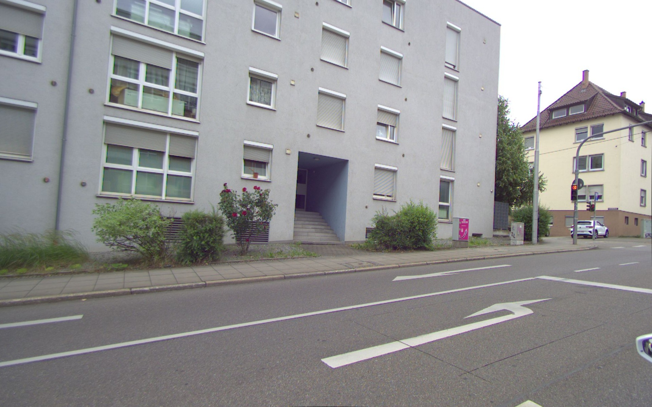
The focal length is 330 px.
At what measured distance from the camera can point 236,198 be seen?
10.7 meters

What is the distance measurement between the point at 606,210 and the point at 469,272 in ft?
105

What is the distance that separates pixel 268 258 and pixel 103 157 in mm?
6185

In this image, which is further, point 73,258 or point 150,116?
point 150,116

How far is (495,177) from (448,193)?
16.3 feet

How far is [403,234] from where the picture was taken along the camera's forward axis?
43.2ft

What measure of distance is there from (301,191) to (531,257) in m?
11.1

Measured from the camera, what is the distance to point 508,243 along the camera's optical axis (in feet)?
52.6

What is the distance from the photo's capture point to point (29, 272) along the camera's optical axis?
7449 millimetres

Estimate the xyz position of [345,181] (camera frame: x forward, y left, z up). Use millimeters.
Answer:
(14970, -771, 1034)

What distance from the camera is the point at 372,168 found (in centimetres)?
1583

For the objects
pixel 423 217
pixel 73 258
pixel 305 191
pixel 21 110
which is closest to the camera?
pixel 73 258

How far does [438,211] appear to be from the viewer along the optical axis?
60.7 ft

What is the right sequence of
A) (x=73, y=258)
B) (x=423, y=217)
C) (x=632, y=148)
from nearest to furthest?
(x=73, y=258) → (x=423, y=217) → (x=632, y=148)

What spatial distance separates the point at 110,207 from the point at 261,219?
422 centimetres

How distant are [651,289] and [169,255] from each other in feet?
36.2

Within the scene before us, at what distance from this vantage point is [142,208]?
8.81m

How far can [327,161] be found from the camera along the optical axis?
16382 millimetres

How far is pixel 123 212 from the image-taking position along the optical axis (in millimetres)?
8398

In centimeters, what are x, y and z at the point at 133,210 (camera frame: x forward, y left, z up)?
(879, 512, -12)

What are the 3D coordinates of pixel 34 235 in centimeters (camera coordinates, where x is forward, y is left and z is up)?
(950, 836, -81)

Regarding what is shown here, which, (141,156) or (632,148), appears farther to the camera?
(632,148)

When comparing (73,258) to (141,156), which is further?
(141,156)
